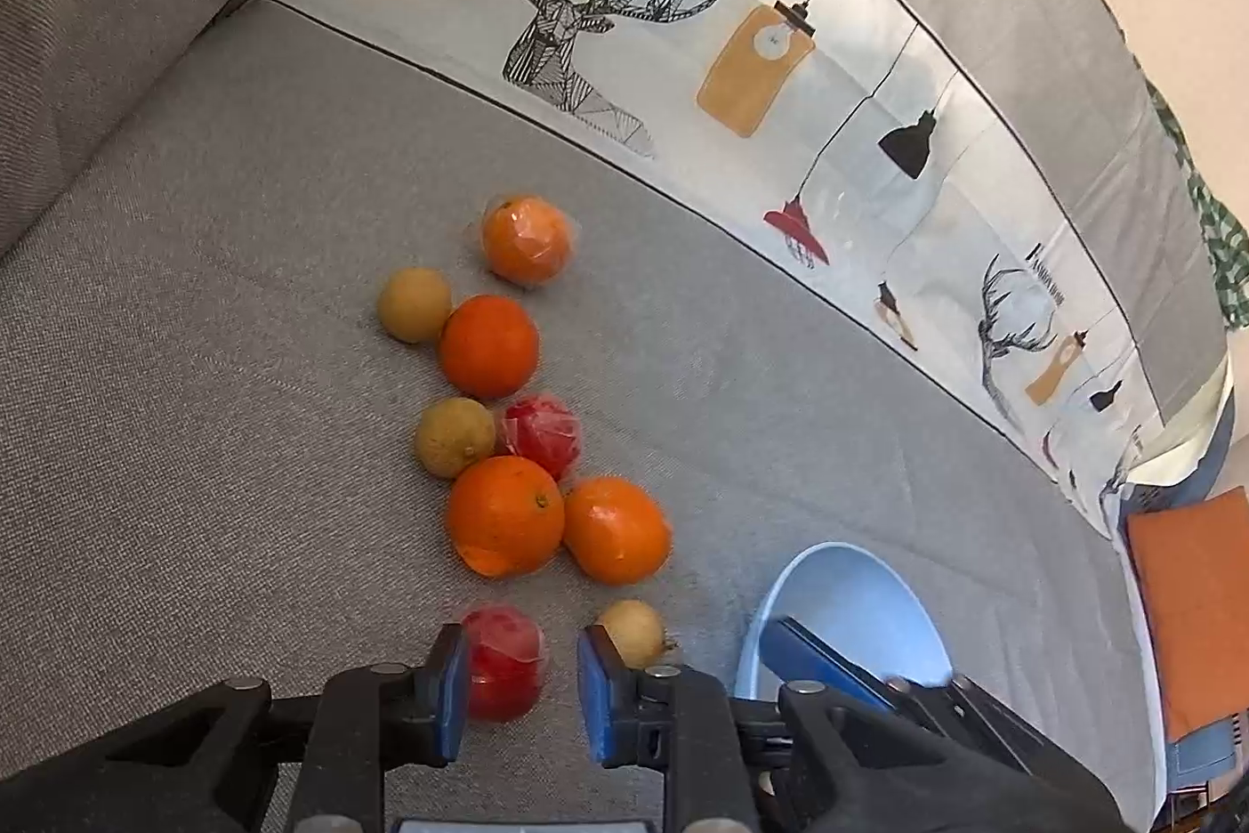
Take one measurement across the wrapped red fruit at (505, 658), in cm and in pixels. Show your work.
Physical size ≈ 3.4 cm
Edge pixels: (501, 604), (510, 720)
Size in the image = √((510 − 501)² + (720 − 604)²) = 116 px
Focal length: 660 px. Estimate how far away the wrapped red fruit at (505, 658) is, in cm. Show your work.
Depth = focal length × physical size / size in the image = 660 × 3.4 / 116 = 19.3 cm
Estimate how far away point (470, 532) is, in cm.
19.7
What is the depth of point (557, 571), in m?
0.23
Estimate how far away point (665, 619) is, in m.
0.25
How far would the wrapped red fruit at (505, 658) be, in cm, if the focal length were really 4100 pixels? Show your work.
Depth = focal length × physical size / size in the image = 4100 × 3.4 / 116 = 120.2 cm
